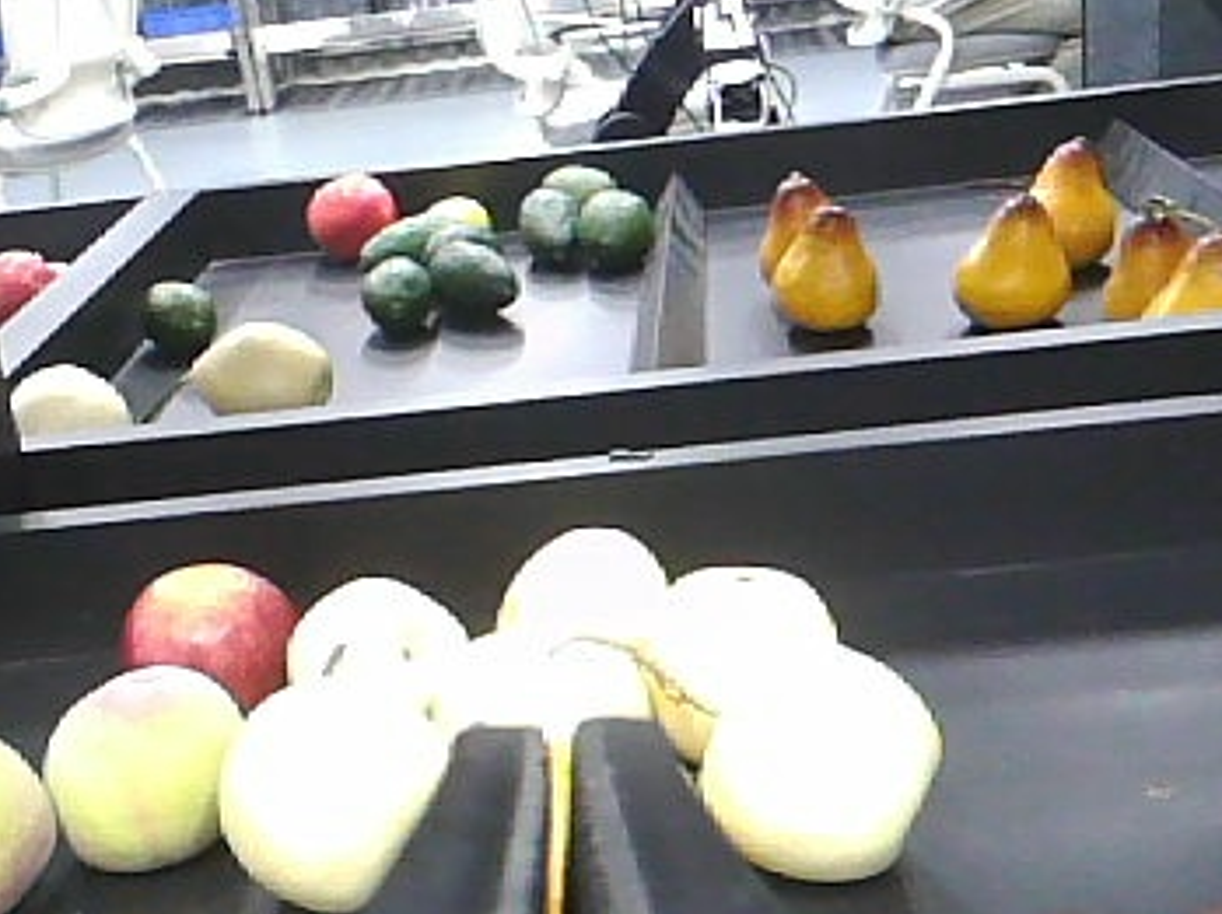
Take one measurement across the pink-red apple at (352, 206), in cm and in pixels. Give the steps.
Real size: about 7.6 cm
Edges: (320, 242), (377, 181)
Size in the image = sqrt((377 - 320)^2 + (242 - 181)^2) = 83 px
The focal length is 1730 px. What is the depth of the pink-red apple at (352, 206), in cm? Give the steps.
Depth = focal length * real size / size in the image = 1730 * 7.6 / 83 = 158.4 cm
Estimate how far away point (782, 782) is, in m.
0.585
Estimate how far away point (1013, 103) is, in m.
1.565
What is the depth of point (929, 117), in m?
1.573
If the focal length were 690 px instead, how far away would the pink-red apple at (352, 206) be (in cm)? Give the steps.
Depth = focal length * real size / size in the image = 690 * 7.6 / 83 = 63.2 cm
